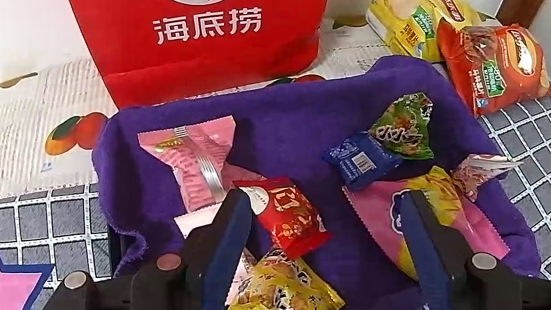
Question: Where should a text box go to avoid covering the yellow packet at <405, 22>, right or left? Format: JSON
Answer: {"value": "left"}

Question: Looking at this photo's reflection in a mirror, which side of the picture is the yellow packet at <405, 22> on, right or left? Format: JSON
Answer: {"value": "left"}

